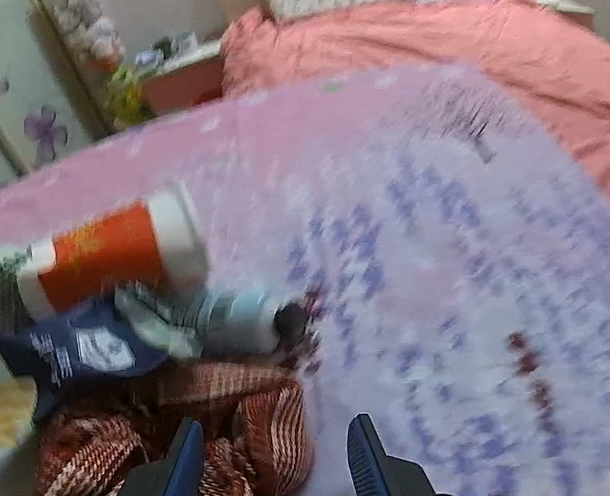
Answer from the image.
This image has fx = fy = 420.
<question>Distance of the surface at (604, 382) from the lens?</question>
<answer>It's about 0.122 m away.</answer>
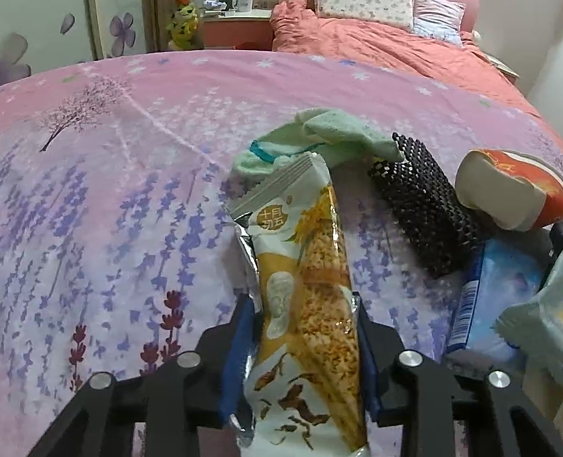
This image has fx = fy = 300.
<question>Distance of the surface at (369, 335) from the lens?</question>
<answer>It's about 0.085 m away.</answer>
